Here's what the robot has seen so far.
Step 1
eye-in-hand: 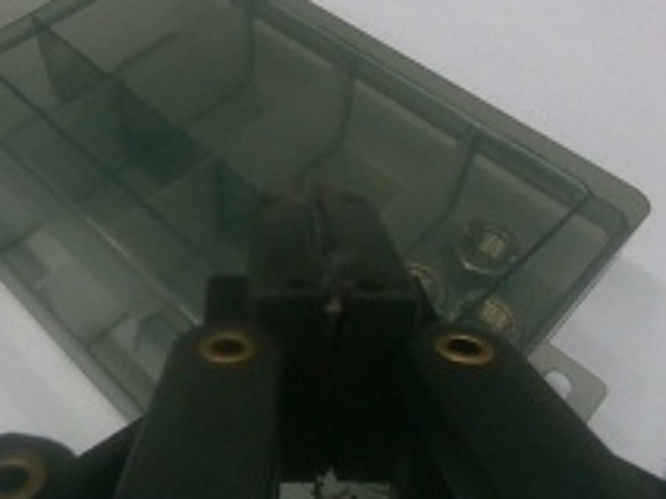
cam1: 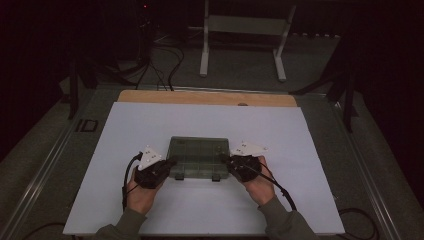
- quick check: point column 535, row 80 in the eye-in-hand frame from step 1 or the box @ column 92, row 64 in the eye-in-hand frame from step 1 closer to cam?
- the box @ column 92, row 64 in the eye-in-hand frame from step 1
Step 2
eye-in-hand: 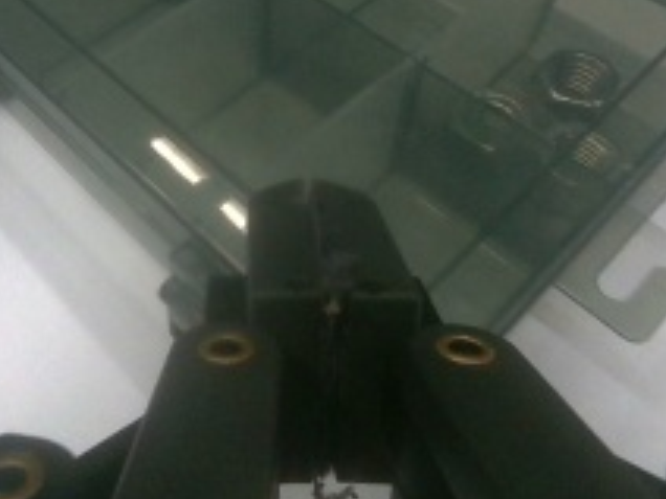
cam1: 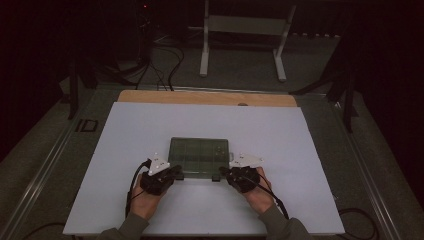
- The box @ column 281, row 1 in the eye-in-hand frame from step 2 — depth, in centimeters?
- about 16.9cm
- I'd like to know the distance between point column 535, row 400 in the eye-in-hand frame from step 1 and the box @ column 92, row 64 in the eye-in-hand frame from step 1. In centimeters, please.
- about 19.6cm
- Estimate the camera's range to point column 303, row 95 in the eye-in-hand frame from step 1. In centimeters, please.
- about 23.5cm
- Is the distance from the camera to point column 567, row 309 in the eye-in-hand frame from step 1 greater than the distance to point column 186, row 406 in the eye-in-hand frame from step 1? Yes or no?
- yes
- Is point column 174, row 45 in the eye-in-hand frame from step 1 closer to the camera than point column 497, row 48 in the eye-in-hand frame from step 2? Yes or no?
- no
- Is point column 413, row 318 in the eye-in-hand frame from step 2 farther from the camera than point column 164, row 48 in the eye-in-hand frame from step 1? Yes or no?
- no
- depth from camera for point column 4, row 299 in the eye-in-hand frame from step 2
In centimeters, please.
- about 15.9cm
